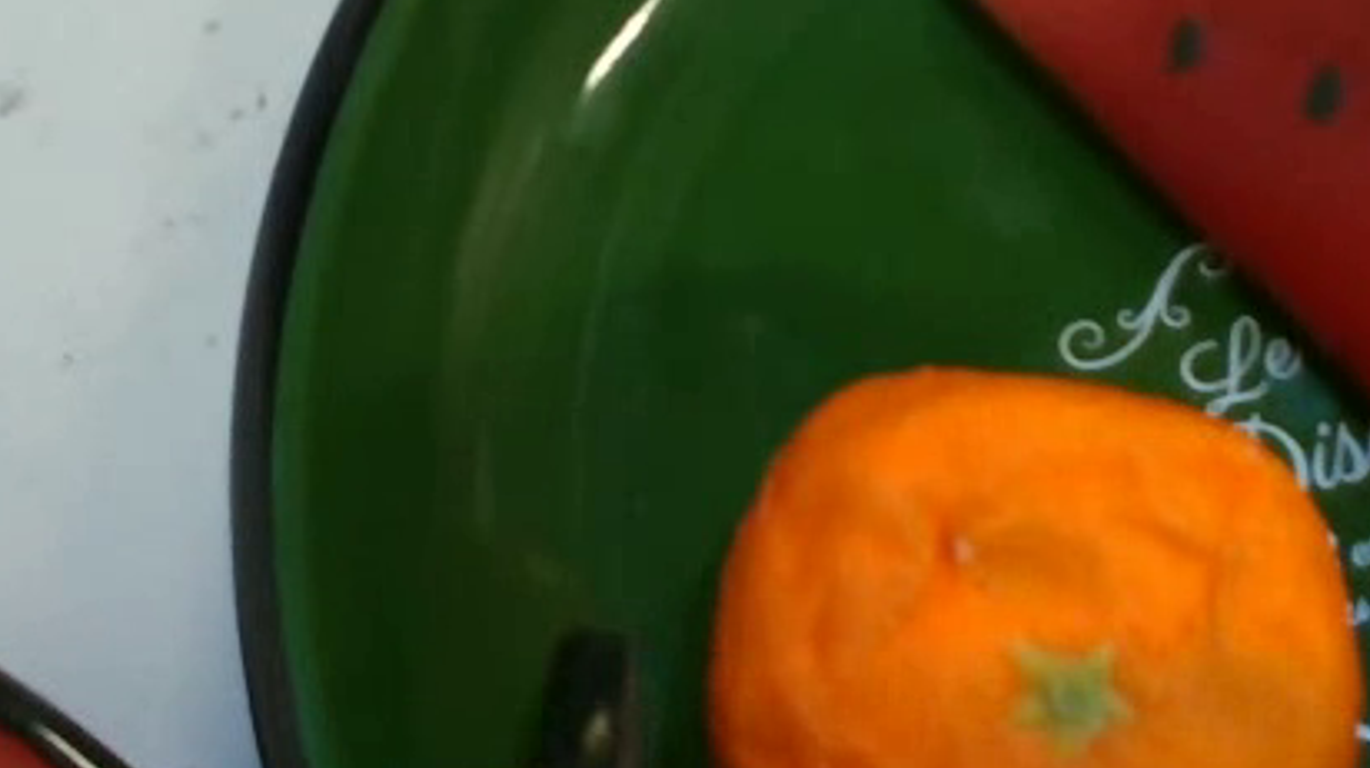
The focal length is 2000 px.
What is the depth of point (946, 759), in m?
0.17
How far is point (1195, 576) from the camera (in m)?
0.17
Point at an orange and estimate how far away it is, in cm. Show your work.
Position in the image: (1039, 663)
Opposite edges: (711, 662), (1357, 721)
Size in pixels = sqrt((1357 - 711)**2 + (721 - 662)**2) = 649 px
Real size ~ 5.6 cm
Distance = focal length * real size / size in pixels = 2000 * 5.6 / 649 = 17.3 cm
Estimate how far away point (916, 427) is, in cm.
17.5
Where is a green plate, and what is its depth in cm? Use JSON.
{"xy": [670, 151], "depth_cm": 22.7}
